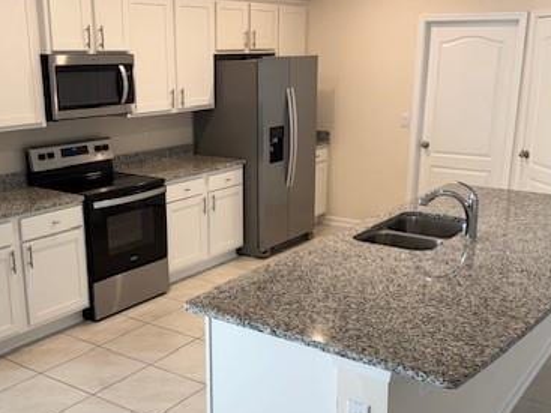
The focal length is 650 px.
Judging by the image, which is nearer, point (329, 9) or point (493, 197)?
point (493, 197)

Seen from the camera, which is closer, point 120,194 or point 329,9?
point 120,194

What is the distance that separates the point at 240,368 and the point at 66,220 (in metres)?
2.08

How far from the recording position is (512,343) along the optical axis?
6.45ft

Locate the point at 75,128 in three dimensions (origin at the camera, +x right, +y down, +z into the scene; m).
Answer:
(-1.43, -0.56, 4.60)

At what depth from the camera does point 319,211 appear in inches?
263

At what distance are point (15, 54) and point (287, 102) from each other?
7.86 ft

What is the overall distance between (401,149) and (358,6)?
138 cm

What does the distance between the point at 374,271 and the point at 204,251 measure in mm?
2789

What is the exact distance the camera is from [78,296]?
4114 mm

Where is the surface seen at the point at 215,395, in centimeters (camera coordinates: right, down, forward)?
(-22, 71, 241)

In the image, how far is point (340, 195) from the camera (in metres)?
6.70

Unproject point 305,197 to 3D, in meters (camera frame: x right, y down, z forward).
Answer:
(0.27, -0.08, 6.04)

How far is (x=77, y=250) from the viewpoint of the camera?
4062 millimetres

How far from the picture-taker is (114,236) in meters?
4.30

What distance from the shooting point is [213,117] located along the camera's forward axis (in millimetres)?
5567

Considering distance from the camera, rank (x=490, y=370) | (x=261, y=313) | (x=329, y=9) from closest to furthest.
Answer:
(x=261, y=313) < (x=490, y=370) < (x=329, y=9)

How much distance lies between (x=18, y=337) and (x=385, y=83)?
3957 millimetres

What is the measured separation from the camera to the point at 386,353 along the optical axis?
187 centimetres

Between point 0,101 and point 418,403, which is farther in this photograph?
point 0,101

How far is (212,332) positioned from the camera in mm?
2347

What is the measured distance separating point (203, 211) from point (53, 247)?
1472 mm

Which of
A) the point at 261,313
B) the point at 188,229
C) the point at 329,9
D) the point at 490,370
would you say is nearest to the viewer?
the point at 261,313
